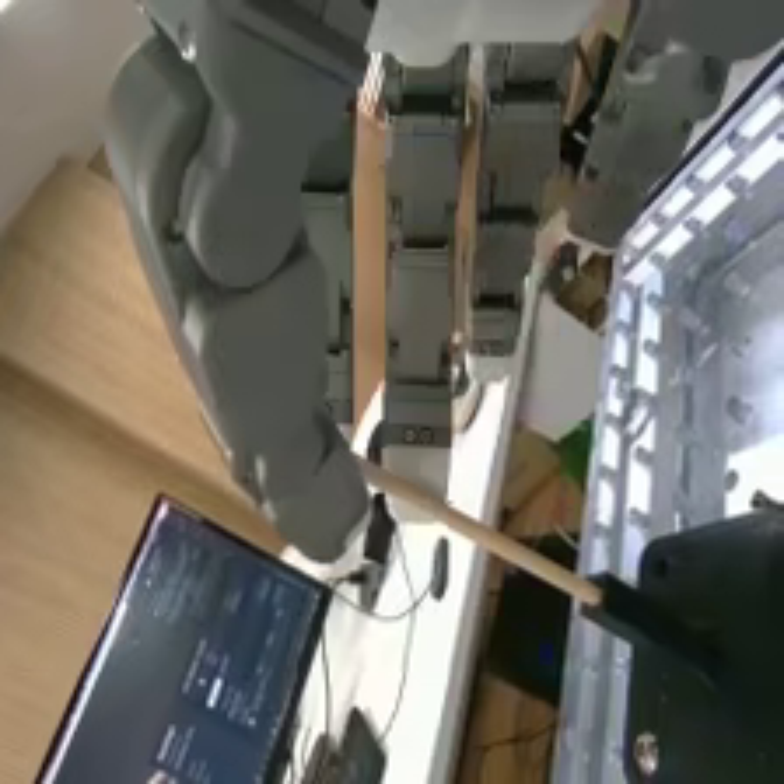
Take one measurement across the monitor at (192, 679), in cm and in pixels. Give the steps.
Real size: about 31.4 cm
Opposite edges: (104, 641), (290, 721)
Size in the image = sqrt((290 - 104)^2 + (721 - 641)^2) = 202 px
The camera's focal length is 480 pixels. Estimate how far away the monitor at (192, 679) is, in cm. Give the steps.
Distance = focal length * real size / size in the image = 480 * 31.4 / 202 = 74.6 cm
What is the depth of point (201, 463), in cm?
249.4
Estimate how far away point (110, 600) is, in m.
2.280
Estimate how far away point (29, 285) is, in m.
2.431
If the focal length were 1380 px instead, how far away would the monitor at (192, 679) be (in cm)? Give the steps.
Distance = focal length * real size / size in the image = 1380 * 31.4 / 202 = 214.5 cm
